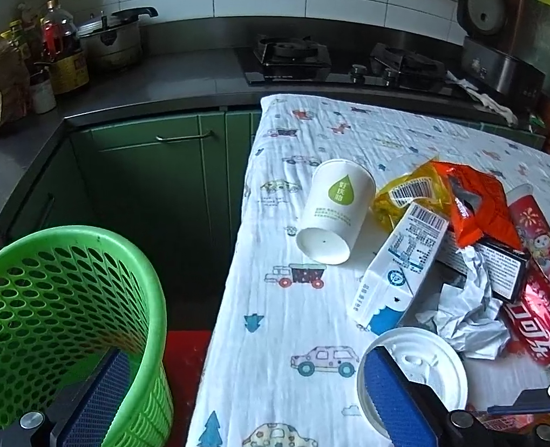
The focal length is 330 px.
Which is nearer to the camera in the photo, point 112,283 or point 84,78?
point 112,283

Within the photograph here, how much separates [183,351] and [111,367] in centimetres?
42.3

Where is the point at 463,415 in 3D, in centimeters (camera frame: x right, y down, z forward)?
(5.4, 5.1, 7.0)

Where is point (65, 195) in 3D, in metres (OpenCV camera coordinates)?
(-0.465, -0.075, 0.638)

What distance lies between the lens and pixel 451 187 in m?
0.27

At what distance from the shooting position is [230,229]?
97.7cm

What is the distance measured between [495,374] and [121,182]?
85.2cm

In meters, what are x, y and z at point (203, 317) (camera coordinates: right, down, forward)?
(-0.245, 0.319, 1.090)

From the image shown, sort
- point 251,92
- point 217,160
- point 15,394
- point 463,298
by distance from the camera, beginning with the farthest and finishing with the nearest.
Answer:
point 217,160, point 251,92, point 15,394, point 463,298

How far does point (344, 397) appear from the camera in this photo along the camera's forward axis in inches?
8.68

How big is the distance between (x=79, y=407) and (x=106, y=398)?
0.59 inches

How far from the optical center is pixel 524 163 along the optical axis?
0.55 m

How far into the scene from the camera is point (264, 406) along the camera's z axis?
0.696ft

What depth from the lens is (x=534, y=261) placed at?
0.817ft

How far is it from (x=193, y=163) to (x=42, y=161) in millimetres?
371

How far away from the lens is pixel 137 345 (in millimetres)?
411

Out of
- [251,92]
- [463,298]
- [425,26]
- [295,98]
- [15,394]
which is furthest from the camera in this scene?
[425,26]

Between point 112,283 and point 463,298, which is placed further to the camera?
point 112,283

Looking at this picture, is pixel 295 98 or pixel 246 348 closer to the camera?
pixel 246 348

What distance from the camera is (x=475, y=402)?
21.2cm

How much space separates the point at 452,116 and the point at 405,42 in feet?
1.79

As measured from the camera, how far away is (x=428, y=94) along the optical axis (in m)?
0.85

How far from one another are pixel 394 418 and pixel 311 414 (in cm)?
14.6
